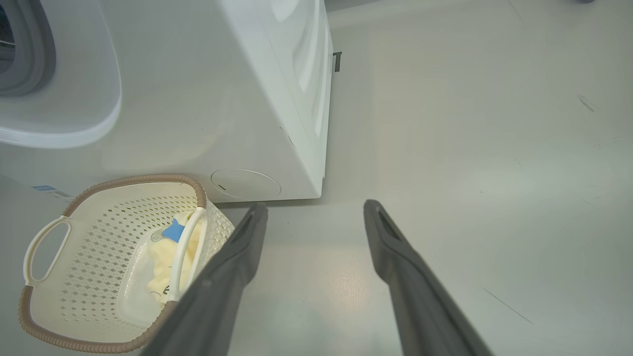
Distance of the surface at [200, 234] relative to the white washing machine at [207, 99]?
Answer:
approximately 17 cm
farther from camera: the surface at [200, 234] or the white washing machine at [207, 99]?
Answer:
the surface at [200, 234]
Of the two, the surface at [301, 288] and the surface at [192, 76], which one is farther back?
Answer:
the surface at [301, 288]
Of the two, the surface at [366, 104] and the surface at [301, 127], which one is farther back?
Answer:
the surface at [366, 104]
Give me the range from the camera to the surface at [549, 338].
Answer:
approximately 26 cm
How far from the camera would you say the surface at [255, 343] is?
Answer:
approximately 34 cm
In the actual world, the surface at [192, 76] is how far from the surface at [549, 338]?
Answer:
approximately 47 cm
